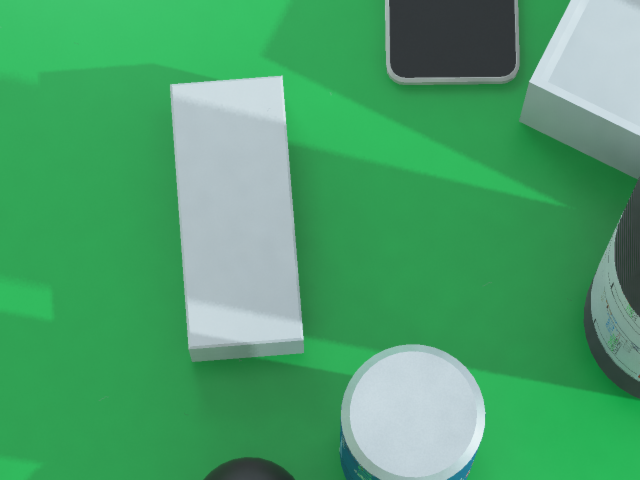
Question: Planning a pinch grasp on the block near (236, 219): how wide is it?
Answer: 6 cm

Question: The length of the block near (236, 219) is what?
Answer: 14 cm

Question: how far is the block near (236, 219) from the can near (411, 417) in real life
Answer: 16 cm

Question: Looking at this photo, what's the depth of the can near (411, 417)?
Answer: 129 cm

